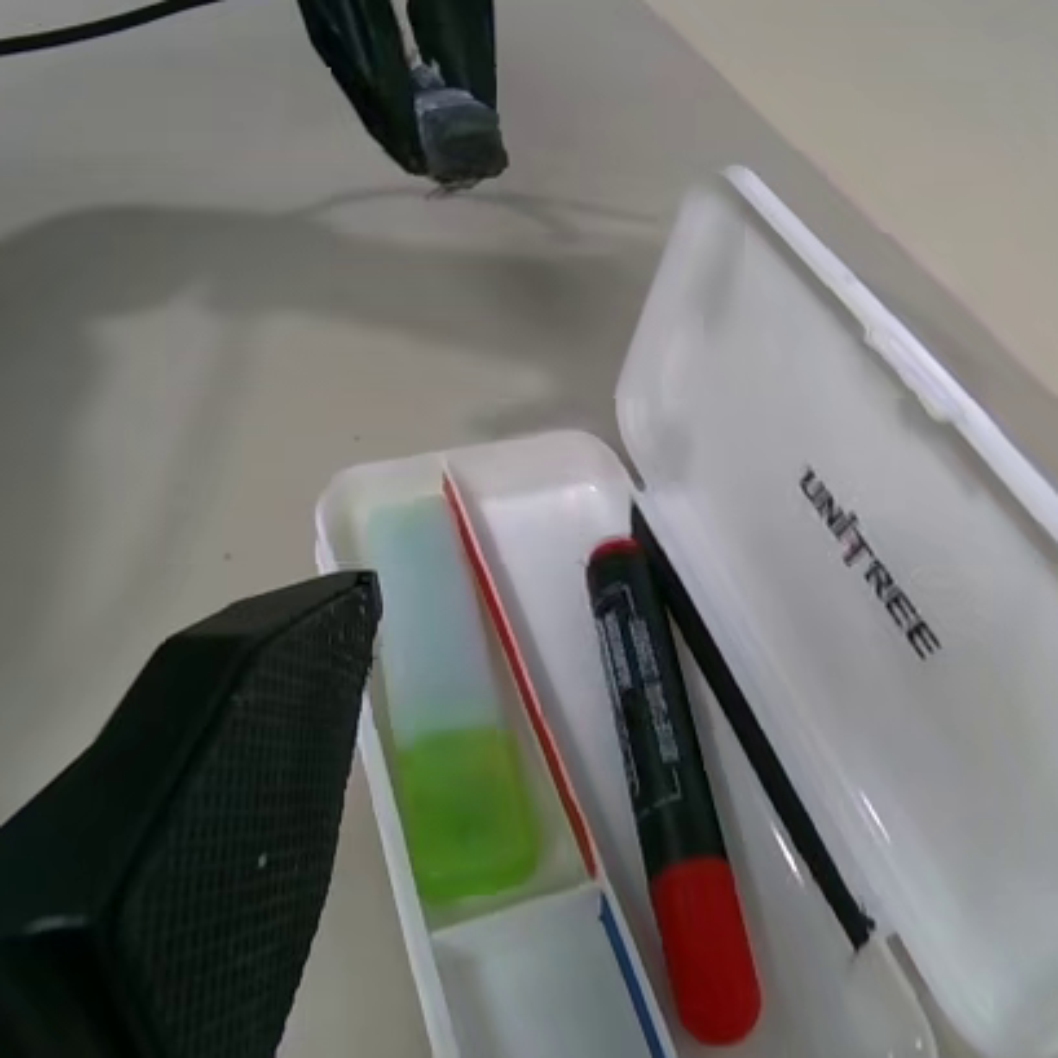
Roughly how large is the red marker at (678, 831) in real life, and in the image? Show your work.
Real size ≈ 12.7 cm
Endpoints: (610, 541), (729, 1045)
Size in the image = √((729 - 610)² + (1045 - 541)²) = 518 px
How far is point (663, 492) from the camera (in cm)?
29.9
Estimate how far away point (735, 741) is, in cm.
25.6
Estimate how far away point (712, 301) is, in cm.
27.5
